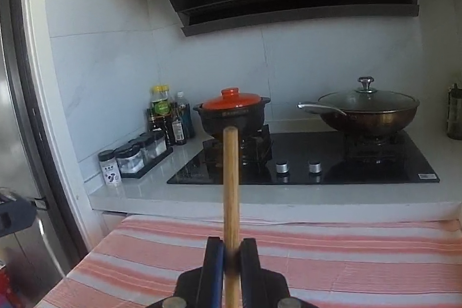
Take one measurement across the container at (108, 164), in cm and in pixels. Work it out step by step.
True span ≈ 11.5 cm
Edge pixels: (105, 150), (114, 186)
Span in the image = √((114 - 105)² + (186 - 150)²) = 37 px
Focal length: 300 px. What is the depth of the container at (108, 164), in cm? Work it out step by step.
Distance from the camera = focal length · true span / span in the image = 300 · 11.5 / 37 = 93.2 cm
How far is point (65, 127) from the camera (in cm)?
78.1
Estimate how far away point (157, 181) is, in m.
0.896
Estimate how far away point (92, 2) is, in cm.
83.8
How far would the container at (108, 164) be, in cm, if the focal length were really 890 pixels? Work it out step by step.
Distance from the camera = focal length · true span / span in the image = 890 · 11.5 / 37 = 276.6 cm
